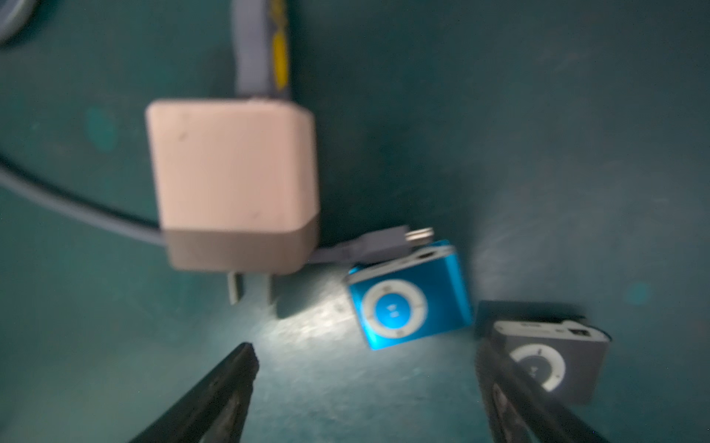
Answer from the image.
Looking at the wrist camera feed, what's the up/down separation between the loose plug located at (384,247) and the gripper's pointing line (m)? 0.038 meters up
Which way, and how far, should the hand shift sideways to be centered on the loose plug located at (384,247) (m)? 0.007 meters right
Tell me how much farther the gripper must advance to line up with the loose plug located at (384,247). [m] ~0.013 meters
